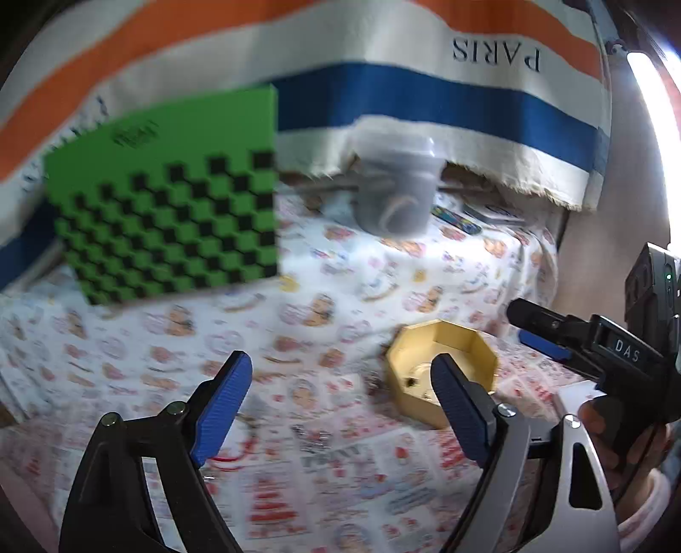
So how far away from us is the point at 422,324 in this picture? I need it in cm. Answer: The depth is 29.8 centimetres.
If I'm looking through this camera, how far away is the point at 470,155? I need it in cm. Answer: Depth: 26.8 centimetres.
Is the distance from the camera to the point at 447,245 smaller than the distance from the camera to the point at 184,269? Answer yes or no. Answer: No
